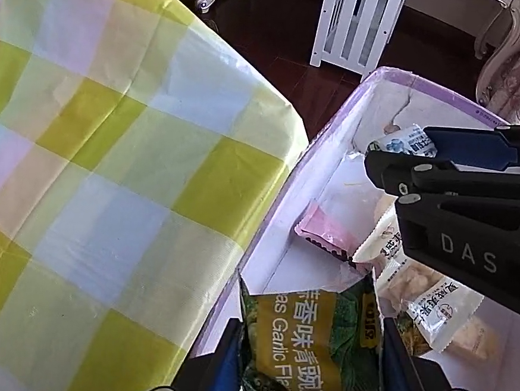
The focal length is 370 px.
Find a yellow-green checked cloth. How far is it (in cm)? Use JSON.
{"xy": [13, 152], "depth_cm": 16.9}
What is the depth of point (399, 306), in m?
0.270
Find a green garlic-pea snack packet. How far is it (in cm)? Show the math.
Pixel: (311, 355)
Edges: (250, 348), (380, 341)
Size in the image = sqrt((380 - 250)**2 + (348 - 341)**2) = 130 px
True size ~ 3.9 cm
Distance = focal length * true size / size in the image = 370 * 3.9 / 130 = 11.1 cm
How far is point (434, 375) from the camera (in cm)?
9.0
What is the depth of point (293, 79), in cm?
113.8
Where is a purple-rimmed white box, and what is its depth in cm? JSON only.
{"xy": [388, 81], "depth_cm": 30.5}
